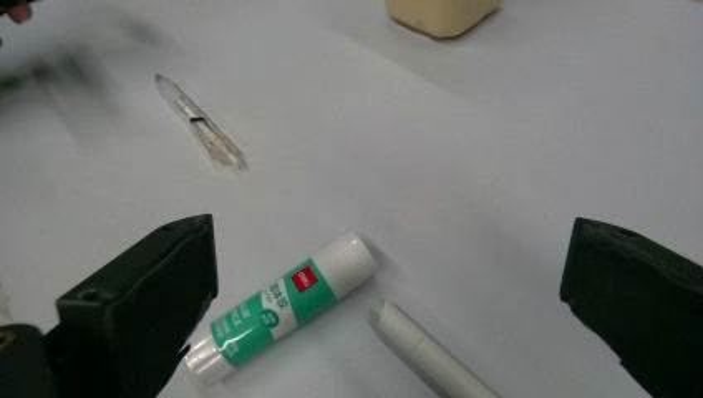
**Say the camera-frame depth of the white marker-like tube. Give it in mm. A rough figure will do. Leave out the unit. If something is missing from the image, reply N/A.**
163

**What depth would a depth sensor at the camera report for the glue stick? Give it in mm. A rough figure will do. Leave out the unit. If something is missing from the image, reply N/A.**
167

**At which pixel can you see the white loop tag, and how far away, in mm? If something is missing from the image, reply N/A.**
N/A

